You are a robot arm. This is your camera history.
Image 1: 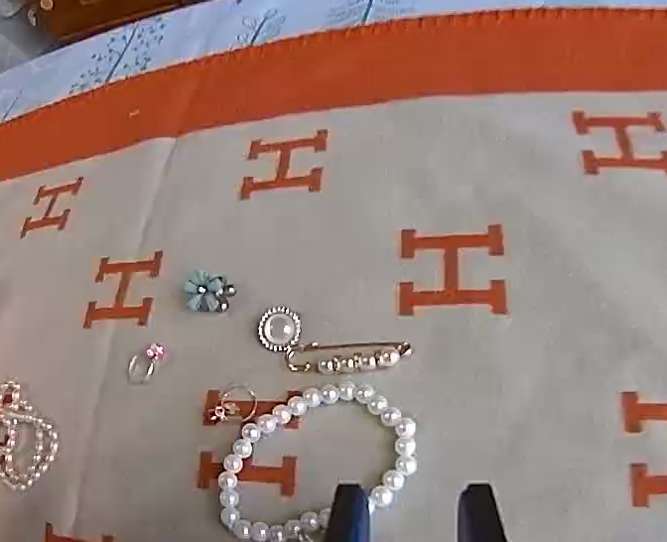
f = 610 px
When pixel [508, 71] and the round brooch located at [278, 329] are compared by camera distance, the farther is pixel [508, 71].
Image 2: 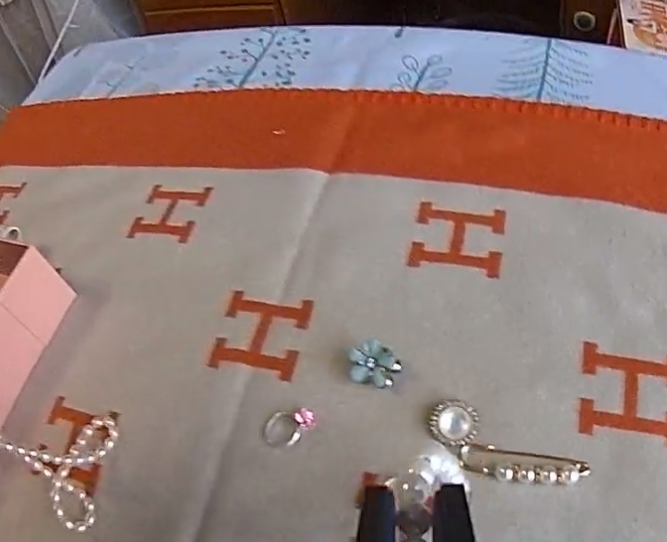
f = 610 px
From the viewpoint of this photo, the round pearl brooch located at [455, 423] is 24.4 cm away.
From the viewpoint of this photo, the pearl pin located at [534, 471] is 22.3 cm away.
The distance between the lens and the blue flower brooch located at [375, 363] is 26.0 cm.
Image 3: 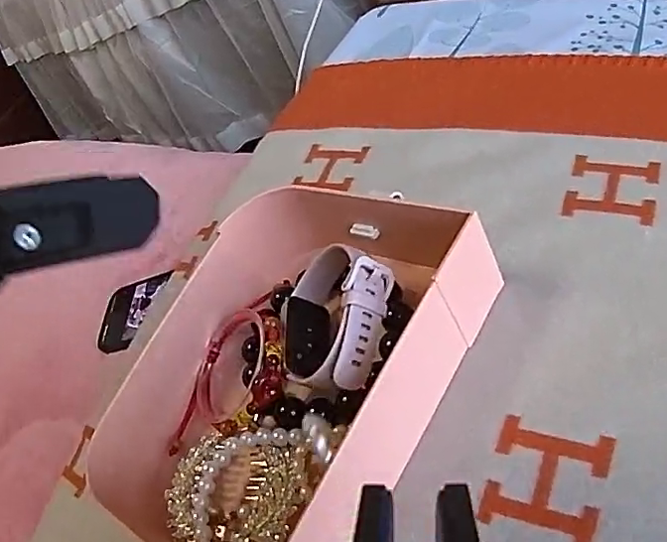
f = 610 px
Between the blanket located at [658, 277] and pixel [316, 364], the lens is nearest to the blanket located at [658, 277].
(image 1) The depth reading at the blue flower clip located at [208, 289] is 28.2 cm.
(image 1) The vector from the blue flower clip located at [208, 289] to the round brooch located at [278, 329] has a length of 4.0 cm.
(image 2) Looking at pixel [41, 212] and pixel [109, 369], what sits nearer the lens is pixel [109, 369].
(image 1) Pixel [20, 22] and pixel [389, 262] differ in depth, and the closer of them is pixel [389, 262].
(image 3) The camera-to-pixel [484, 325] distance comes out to 25.9 cm.
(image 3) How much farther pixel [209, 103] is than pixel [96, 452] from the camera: 128.2 cm.
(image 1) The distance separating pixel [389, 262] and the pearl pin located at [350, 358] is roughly 4.9 cm.
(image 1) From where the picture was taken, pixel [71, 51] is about 50.7 cm away.
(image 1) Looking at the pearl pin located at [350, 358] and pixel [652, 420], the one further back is the pearl pin located at [350, 358].
